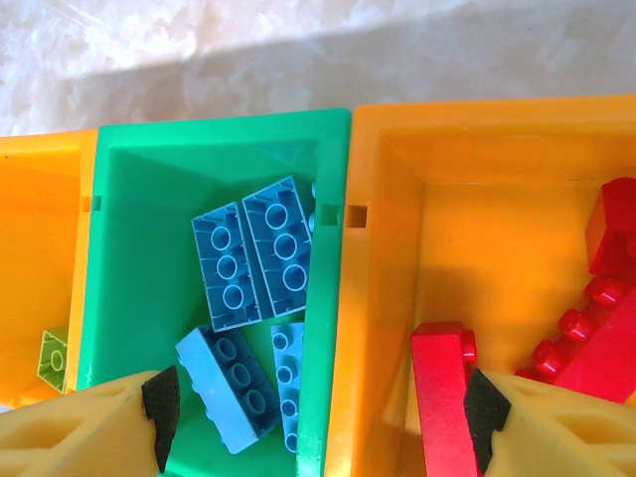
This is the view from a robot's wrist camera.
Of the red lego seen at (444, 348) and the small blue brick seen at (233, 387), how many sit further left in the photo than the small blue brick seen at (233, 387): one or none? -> none
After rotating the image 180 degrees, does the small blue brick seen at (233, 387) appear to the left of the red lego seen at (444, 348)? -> no
